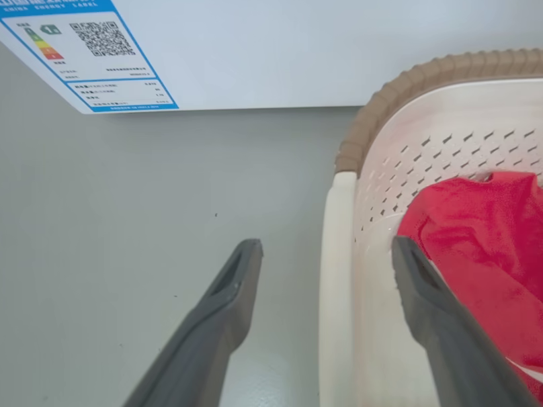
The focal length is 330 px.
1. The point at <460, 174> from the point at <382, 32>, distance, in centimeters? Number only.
11.5
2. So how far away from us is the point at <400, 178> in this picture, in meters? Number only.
0.230
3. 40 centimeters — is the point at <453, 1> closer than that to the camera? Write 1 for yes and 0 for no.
1
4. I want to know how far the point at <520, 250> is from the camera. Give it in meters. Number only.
0.213
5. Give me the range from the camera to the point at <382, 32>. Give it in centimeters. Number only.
21.4
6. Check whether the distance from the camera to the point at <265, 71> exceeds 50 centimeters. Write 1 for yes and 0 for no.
0
